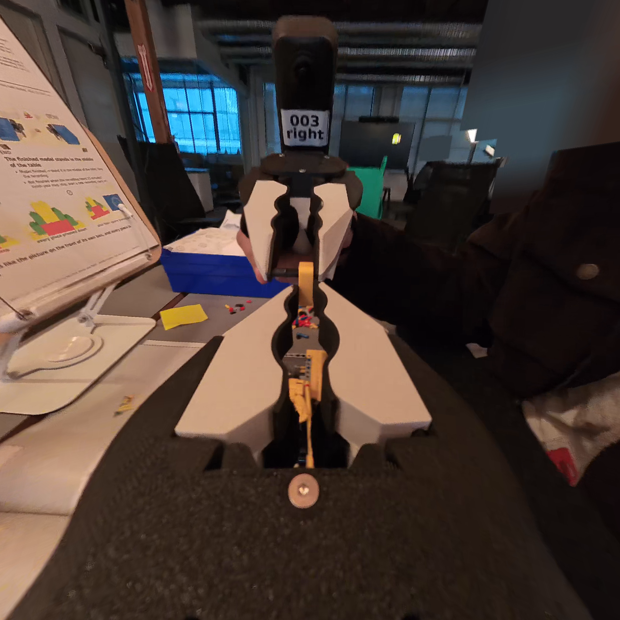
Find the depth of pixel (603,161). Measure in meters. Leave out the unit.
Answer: 0.258
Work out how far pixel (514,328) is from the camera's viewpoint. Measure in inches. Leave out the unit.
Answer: 12.9
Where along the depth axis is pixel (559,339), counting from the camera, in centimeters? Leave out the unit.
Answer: 29.2
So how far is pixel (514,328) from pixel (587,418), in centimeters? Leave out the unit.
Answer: 11.8
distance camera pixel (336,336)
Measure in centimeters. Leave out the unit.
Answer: 9.7
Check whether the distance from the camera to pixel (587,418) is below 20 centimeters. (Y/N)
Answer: N
